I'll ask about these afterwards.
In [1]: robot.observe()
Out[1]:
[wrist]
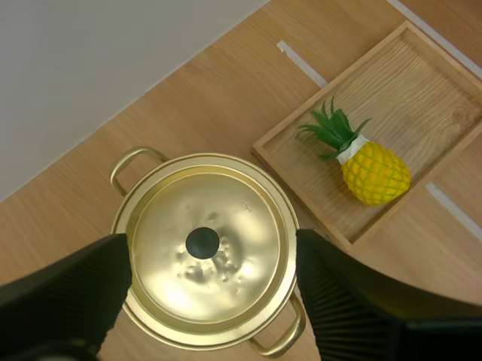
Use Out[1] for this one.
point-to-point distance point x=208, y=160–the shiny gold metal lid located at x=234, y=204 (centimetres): 4.7
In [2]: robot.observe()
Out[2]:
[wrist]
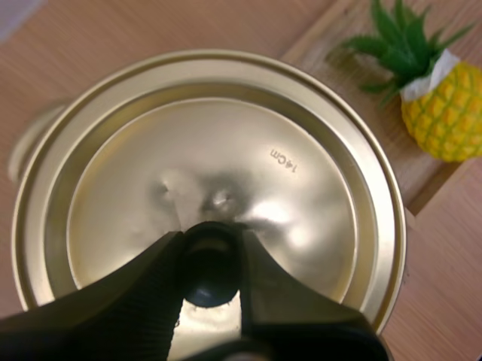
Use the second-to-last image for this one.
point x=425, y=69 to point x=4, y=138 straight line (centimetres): 47.8
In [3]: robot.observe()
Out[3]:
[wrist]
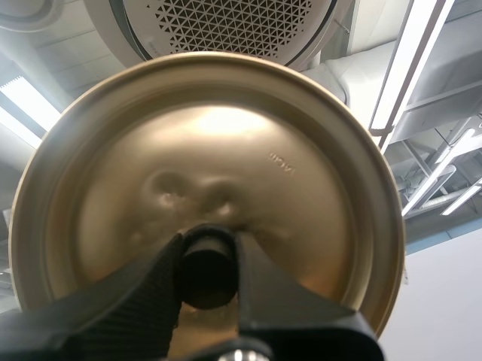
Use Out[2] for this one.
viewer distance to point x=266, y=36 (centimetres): 22.2
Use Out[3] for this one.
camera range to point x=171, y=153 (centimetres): 14.0
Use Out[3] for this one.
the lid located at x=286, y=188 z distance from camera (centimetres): 14.2
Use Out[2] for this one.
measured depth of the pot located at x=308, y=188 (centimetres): 14.3
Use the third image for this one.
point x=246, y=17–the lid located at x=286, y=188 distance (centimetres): 98.0
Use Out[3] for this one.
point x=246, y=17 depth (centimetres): 95.8
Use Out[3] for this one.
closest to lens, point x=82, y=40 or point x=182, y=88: point x=182, y=88
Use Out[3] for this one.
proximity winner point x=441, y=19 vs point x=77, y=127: point x=77, y=127
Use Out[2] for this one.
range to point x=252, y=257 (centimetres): 9.5
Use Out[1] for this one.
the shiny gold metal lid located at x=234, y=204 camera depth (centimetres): 26.9
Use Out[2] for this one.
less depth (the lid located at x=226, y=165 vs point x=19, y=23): lid located at x=226, y=165
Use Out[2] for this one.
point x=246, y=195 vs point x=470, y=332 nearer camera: point x=246, y=195
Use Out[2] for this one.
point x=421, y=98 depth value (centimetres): 18.9
